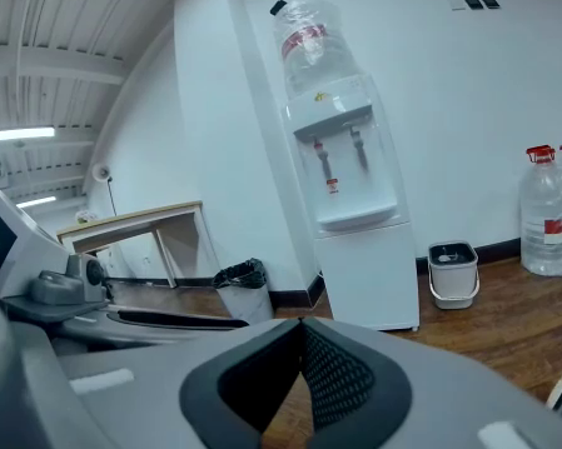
<question>Is it the spot at pixel column 347, row 304 or the spot at pixel column 292, row 287 that's farther from the camera?</question>
<answer>the spot at pixel column 292, row 287</answer>
<question>depth from camera for the spot at pixel column 203, row 295
In cm, please.</question>
<answer>~142.5 centimeters</answer>
<question>Please verify whether the lens is less than 400 centimeters from the spot at pixel column 133, row 191. (Y/N)</question>
<answer>Y</answer>
<question>How far off is the spot at pixel column 255, row 171 from whoever took this picture (cm)?</question>
<answer>~83.5 centimeters</answer>
<question>Give the depth of the spot at pixel column 417, row 199 relative to the camera. In cm, please.</question>
<answer>~71.4 centimeters</answer>
